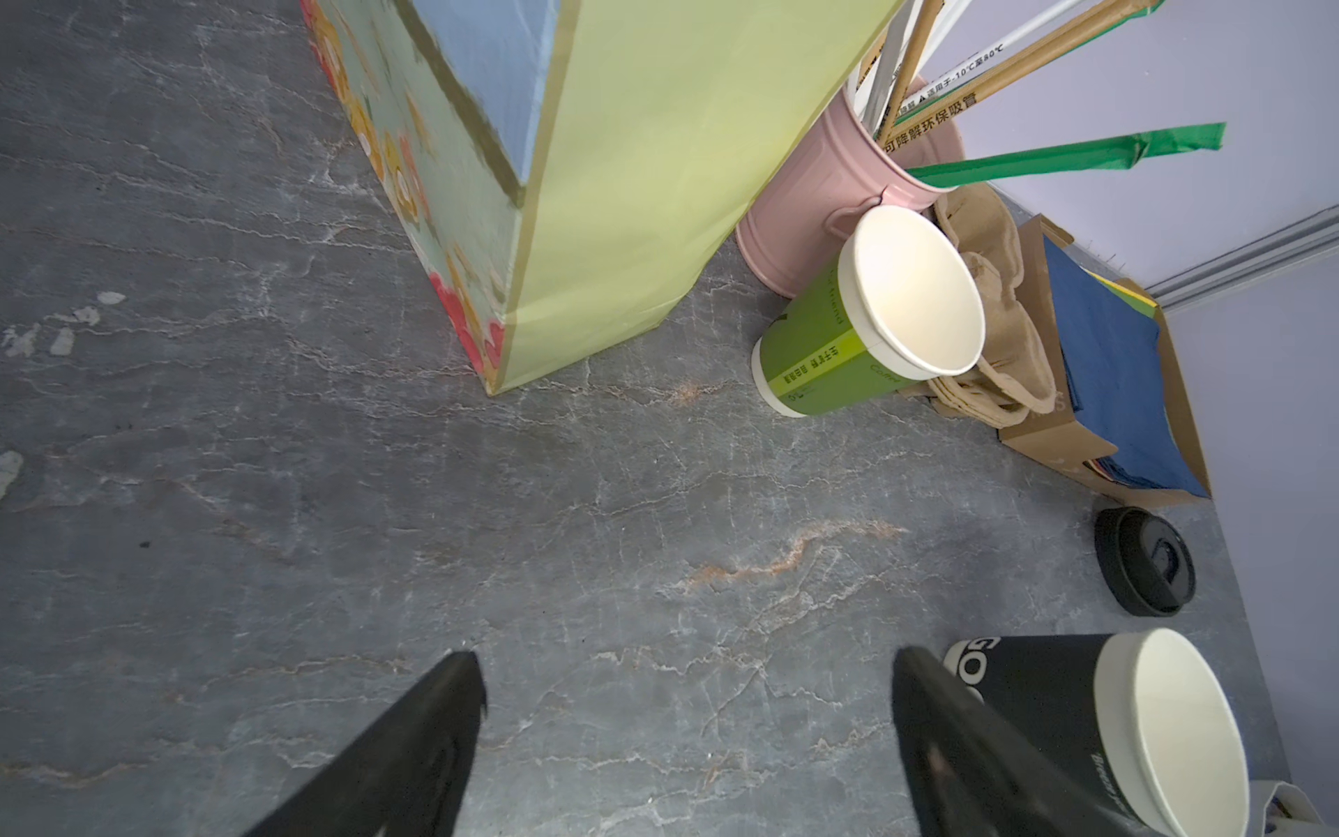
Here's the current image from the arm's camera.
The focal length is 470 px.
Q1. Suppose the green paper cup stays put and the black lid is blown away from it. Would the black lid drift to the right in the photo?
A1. Yes

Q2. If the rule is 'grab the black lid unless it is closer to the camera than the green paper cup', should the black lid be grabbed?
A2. Yes

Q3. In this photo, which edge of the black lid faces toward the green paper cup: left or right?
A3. Left

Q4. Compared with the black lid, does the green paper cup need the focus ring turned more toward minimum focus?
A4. Yes

